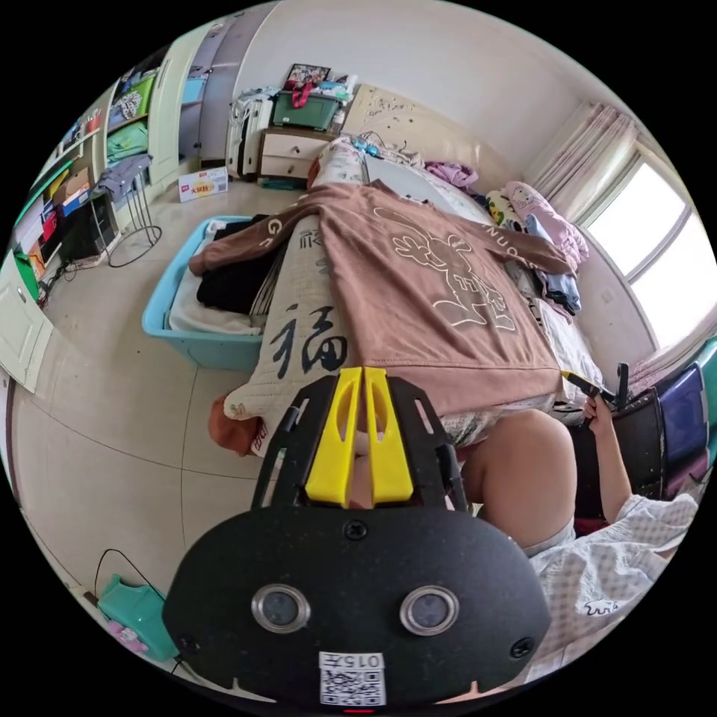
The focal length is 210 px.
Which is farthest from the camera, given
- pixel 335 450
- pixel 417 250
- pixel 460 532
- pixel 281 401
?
pixel 417 250

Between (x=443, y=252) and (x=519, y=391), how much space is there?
41.5 cm

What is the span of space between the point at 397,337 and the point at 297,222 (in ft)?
1.394

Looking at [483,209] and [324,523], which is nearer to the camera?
[324,523]

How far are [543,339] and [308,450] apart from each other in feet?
2.745

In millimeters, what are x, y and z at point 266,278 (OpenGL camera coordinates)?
(-277, 252, -544)

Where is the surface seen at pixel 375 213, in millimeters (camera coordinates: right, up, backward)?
(39, 430, -505)

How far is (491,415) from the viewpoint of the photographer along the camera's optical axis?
390 millimetres

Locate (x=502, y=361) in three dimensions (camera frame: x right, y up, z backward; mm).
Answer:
(284, 8, -369)

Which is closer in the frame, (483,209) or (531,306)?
(531,306)

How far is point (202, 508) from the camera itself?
464 mm

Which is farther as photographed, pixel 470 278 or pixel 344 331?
pixel 470 278

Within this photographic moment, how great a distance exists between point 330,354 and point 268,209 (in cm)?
163.8

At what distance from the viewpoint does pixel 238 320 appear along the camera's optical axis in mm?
530

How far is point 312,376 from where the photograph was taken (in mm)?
249

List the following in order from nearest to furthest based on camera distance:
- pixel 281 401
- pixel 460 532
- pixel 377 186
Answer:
pixel 460 532, pixel 281 401, pixel 377 186

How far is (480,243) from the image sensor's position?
711 millimetres

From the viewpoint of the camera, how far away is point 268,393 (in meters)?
0.254

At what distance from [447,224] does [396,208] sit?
25.2 cm

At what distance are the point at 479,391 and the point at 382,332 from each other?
20.3 cm

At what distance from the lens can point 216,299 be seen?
50.8 centimetres

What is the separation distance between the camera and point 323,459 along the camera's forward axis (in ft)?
0.232

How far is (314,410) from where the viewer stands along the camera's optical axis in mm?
90
